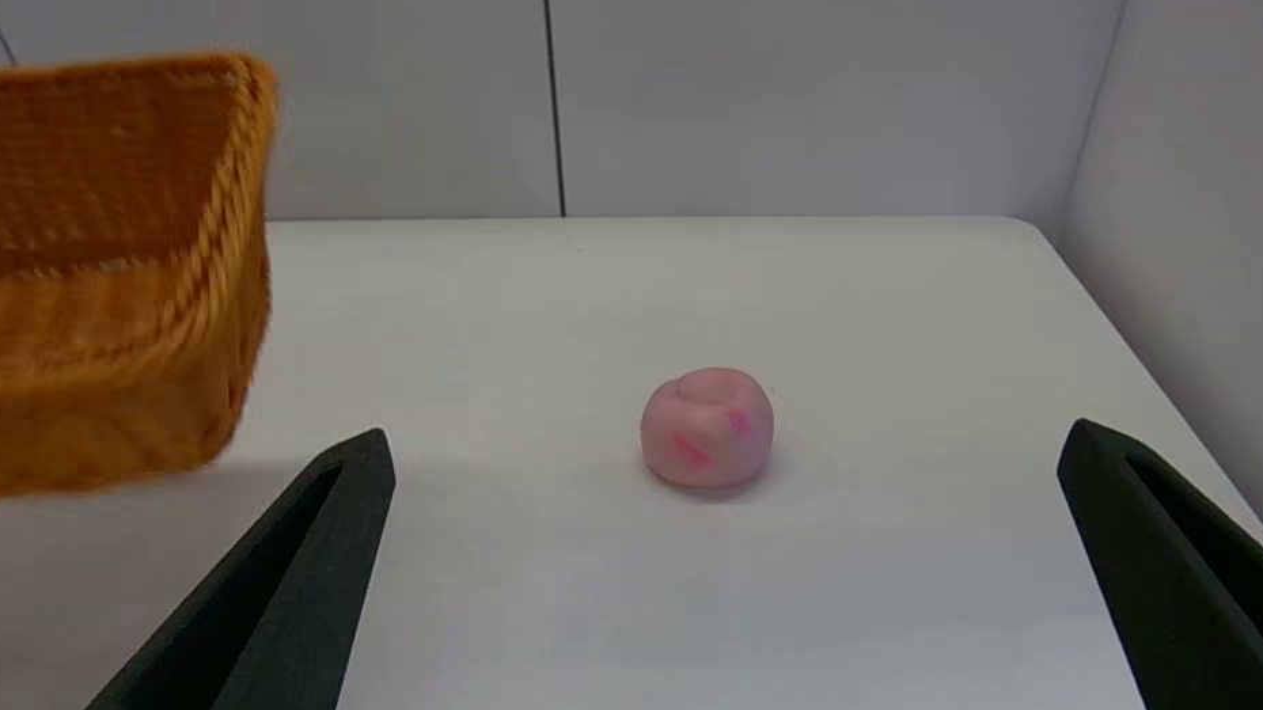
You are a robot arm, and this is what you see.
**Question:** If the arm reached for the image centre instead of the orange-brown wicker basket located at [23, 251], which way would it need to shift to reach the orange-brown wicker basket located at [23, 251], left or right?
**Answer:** left

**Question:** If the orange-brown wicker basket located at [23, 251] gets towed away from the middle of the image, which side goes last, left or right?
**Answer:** right

